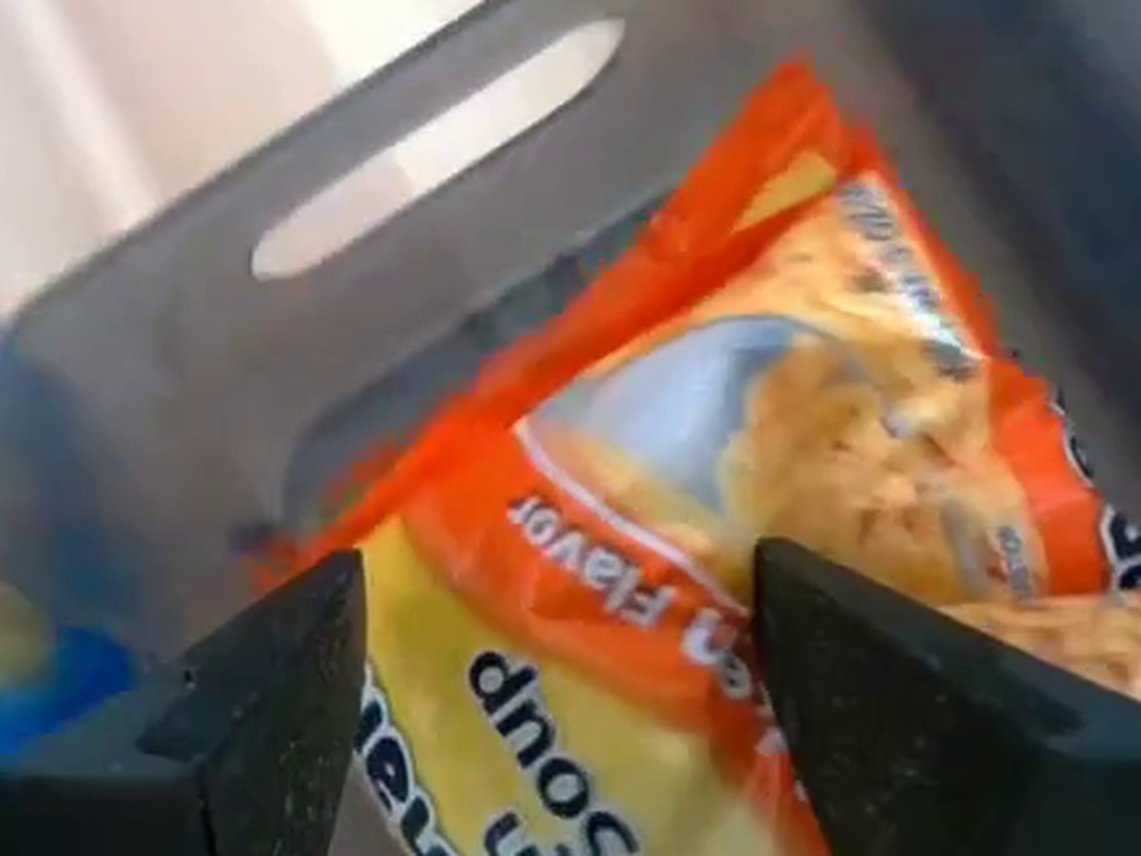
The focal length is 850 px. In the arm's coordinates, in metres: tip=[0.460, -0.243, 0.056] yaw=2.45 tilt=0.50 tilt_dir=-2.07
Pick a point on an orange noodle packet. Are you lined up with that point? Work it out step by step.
Orange noodle packet: pixel (741, 503)
Going straight down, the gripper lands at: (559, 593)
Gap right in the picture ≈ 0.022 m
Gap up in the picture ≈ 0.011 m
Picture right, in the arm's axes = (cos(yaw), sin(yaw)) = (cos(2.45), sin(2.45)) = (-0.770, 0.638)
Picture up, in the arm's axes = (-sin(yaw), cos(yaw)) = (-0.638, -0.770)
Move = gap right * picture right + gap up * picture up = 0.022 * (-0.770, 0.638) + 0.011 * (-0.638, -0.770) = (-0.024, 0.006) m
New position = tip + move = (0.460, -0.243) + (-0.024, 0.006) = (0.436, -0.237) m
Distance to move = sqrt((-0.024)^2 + 0.006^2) = 0.025 m
Lined up (within 0.02 m)? 0.025 >= 0.02, so no
